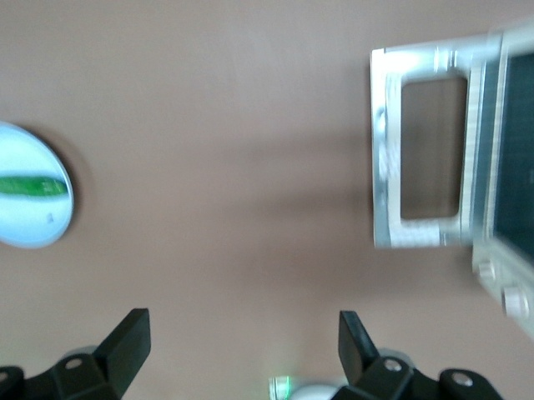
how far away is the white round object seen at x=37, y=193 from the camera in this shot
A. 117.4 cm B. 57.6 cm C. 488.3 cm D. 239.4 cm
B
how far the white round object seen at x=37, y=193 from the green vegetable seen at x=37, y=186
1.4 cm
